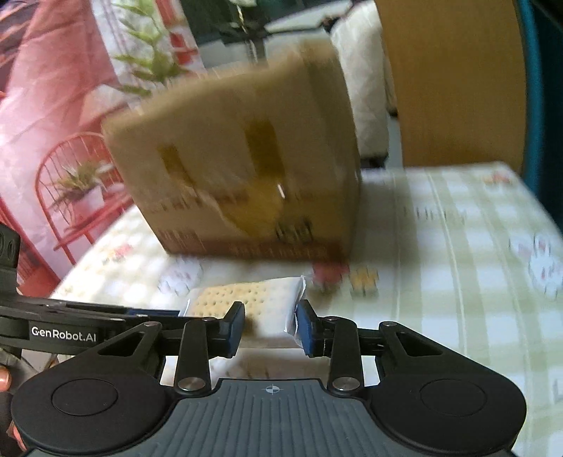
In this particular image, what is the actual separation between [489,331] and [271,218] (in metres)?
0.24

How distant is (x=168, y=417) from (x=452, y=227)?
1.078ft

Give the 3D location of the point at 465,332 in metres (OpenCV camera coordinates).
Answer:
(0.161, 0.074, 0.171)

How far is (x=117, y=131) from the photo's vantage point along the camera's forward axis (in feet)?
0.85

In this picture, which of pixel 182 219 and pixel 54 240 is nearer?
pixel 182 219

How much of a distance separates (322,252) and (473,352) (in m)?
0.19

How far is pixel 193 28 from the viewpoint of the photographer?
1.18 meters

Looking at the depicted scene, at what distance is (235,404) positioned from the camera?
5.1cm

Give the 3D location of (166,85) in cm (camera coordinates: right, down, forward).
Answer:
(-46.3, -68.0, 89.5)

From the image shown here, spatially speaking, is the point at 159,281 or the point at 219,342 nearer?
the point at 219,342

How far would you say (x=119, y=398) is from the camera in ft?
0.15

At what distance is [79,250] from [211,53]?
132.0cm

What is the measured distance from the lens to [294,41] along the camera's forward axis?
1.13 metres

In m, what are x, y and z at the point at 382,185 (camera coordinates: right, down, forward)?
(0.167, -0.095, 0.380)

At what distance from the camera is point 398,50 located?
1.304 feet

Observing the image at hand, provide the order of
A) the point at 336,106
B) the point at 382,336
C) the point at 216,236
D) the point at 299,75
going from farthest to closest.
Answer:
the point at 216,236 → the point at 336,106 → the point at 299,75 → the point at 382,336

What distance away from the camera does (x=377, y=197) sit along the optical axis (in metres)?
0.36

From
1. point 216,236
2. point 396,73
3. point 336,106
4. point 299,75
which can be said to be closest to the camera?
point 299,75

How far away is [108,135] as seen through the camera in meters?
0.27

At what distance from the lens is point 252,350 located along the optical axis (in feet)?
0.75

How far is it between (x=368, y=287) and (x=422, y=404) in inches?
8.31

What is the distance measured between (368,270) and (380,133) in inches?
25.05
